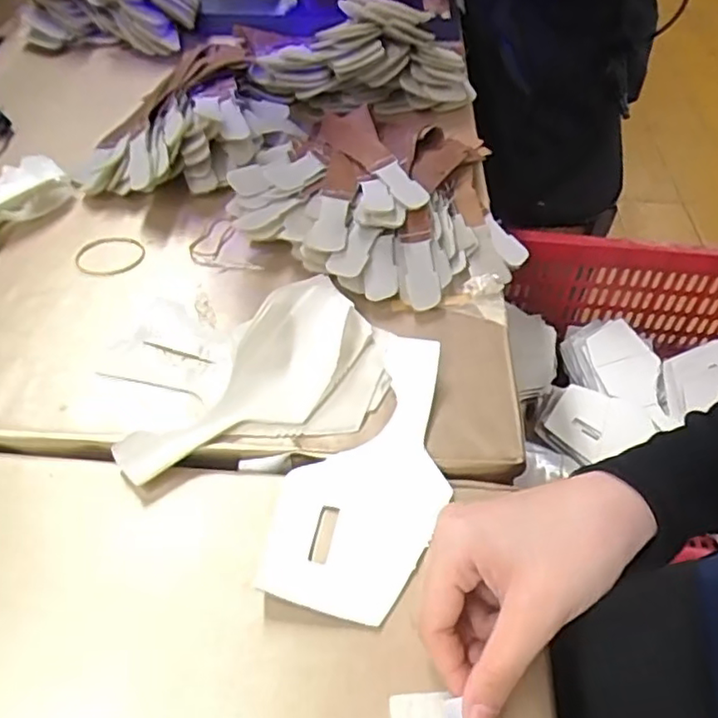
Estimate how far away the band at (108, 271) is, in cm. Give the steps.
Opposite edges: (74, 261), (146, 252)
Real size: about 5.7 cm
Size in the image = sqrt((146 - 74)^2 + (261 - 252)^2) = 73 px
Focal length: about 640 px
Depth = focal length * real size / size in the image = 640 * 5.7 / 73 = 50.0 cm
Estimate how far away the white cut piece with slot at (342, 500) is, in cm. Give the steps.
Opposite edges: (436, 341), (307, 609)
Real size: about 17.5 cm
Size in the image = sqrt((436 - 307)^2 + (609 - 341)^2) = 297 px
Depth = focal length * real size / size in the image = 640 * 17.5 / 297 = 37.7 cm
